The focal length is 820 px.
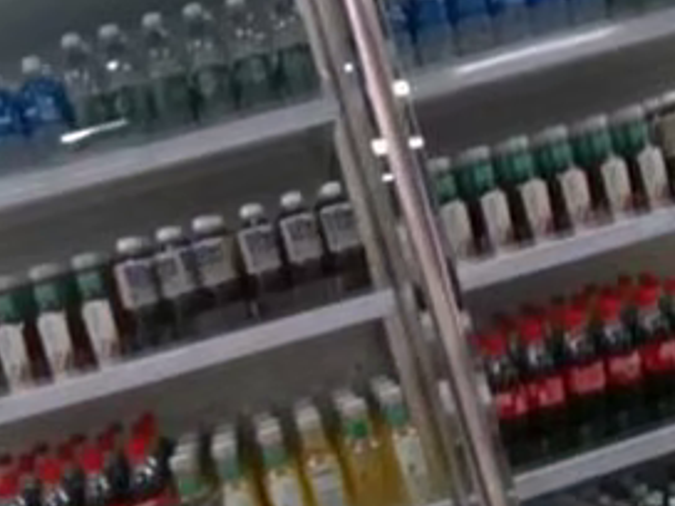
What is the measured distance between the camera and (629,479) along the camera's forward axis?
1.526 meters

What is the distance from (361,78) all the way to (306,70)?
0.623 feet

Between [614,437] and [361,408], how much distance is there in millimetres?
435

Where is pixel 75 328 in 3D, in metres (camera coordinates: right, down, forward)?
(-0.426, 0.124, 1.326)

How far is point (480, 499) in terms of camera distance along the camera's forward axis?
1.211 meters

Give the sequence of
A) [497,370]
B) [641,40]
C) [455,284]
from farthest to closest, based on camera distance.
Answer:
1. [641,40]
2. [497,370]
3. [455,284]

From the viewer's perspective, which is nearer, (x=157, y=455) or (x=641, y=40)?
(x=157, y=455)

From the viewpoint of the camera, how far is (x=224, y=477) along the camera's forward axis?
4.250 feet

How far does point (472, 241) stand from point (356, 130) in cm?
27.8

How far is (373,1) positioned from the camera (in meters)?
1.272

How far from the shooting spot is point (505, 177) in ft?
4.661

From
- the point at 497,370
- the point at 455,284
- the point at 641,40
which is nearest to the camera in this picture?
the point at 455,284

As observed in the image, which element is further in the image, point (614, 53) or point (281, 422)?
point (614, 53)

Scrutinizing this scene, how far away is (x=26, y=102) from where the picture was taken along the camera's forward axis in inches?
53.85

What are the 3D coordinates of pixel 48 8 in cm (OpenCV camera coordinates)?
(-53.9, -45.2, 155.8)

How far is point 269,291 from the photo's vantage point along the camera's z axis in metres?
1.368

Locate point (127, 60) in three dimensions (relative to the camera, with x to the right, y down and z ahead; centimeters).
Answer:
(-35.1, -31.9, 139.7)

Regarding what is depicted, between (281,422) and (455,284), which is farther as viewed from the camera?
(281,422)

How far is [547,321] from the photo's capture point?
1.447 meters

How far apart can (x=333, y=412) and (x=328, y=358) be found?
0.266 meters

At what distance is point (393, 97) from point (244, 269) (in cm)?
37.2

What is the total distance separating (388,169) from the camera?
124.5 centimetres

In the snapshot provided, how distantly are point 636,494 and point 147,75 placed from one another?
1.131 meters
